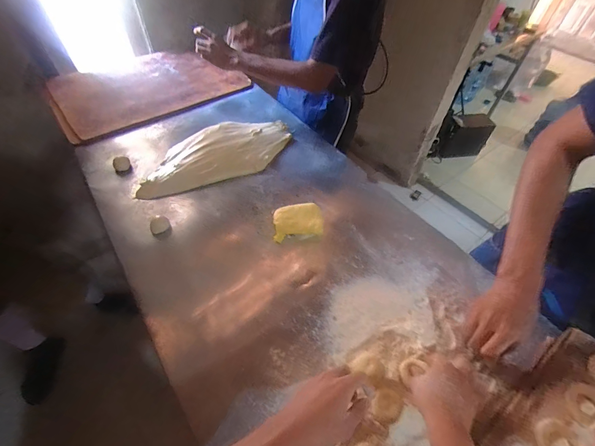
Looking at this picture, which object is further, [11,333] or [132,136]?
[11,333]

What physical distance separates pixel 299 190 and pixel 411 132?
1.343 meters

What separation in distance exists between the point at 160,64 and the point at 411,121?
138.9 centimetres

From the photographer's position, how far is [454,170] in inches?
85.69

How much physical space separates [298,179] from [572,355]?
2.100 ft

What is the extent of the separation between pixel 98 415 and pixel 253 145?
1438 millimetres

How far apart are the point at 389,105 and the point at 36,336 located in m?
2.071

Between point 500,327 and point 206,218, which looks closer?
point 500,327

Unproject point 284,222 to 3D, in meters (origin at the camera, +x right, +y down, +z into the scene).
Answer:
(-0.029, -0.002, 0.688)

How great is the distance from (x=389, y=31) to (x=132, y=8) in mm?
1248

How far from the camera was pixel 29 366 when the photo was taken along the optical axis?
3.909 ft

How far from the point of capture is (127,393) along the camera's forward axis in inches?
56.36

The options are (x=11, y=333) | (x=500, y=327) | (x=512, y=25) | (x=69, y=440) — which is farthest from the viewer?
(x=512, y=25)

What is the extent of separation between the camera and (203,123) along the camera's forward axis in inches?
36.64

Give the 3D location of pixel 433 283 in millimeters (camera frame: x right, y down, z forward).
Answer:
(285, 127, 631)

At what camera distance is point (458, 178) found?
7.045 feet

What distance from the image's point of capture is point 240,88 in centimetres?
112.1

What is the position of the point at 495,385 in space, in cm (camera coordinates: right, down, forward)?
(33.5, 27.5, 51.1)

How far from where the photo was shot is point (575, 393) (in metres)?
0.458

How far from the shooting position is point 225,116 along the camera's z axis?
3.159 ft

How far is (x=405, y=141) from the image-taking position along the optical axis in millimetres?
1909

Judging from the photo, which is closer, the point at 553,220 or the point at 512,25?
the point at 553,220

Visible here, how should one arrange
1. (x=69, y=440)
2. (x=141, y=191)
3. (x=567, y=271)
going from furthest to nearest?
(x=69, y=440), (x=141, y=191), (x=567, y=271)
